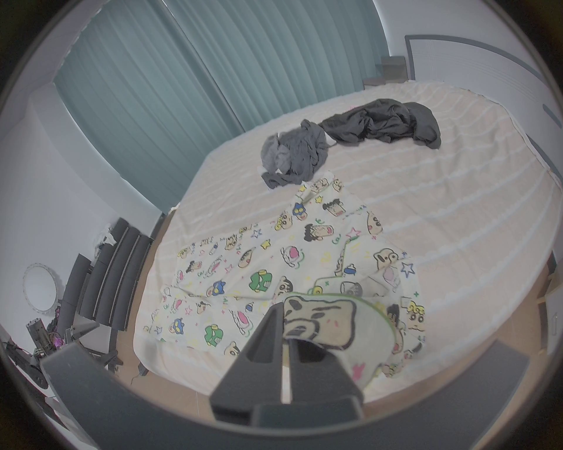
| farthest of the surface at x=274, y=169 and the surface at x=300, y=95 | the surface at x=300, y=95 |
| farthest of the surface at x=175, y=108 and the surface at x=168, y=159 | the surface at x=168, y=159 |
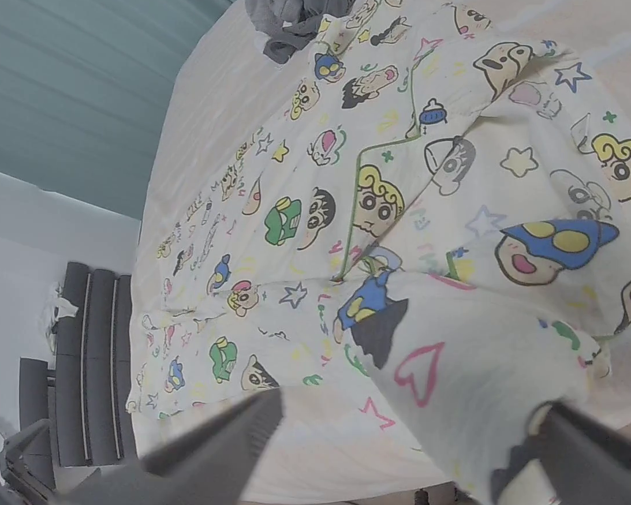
| farthest of the surface at x=332, y=493 and the surface at x=254, y=93 | the surface at x=254, y=93 |
| farthest of the surface at x=150, y=433 and the surface at x=138, y=295 | the surface at x=138, y=295 |
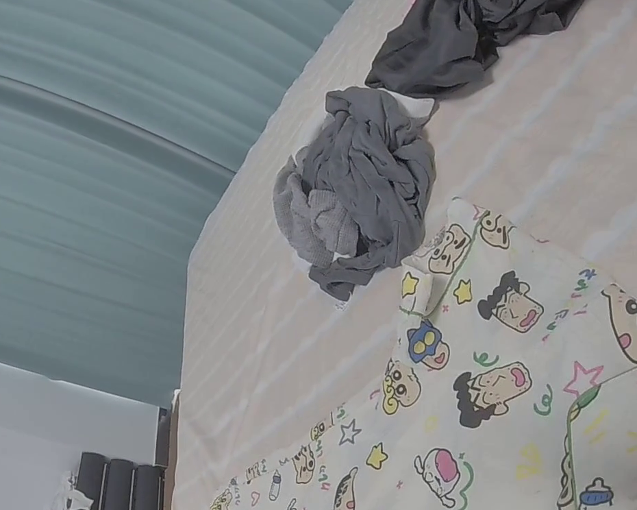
| farthest of the surface at x=492, y=317 and the surface at x=152, y=177 | the surface at x=152, y=177 |
| farthest of the surface at x=297, y=310 and the surface at x=49, y=181 | the surface at x=49, y=181 |
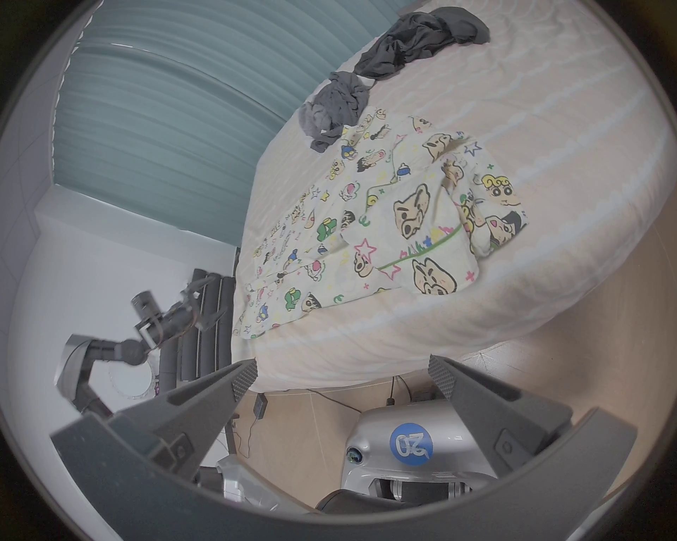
| farthest of the surface at x=226, y=122 and the surface at x=336, y=337 | the surface at x=226, y=122 |
| farthest of the surface at x=254, y=297 and the surface at x=400, y=299 | the surface at x=254, y=297 |
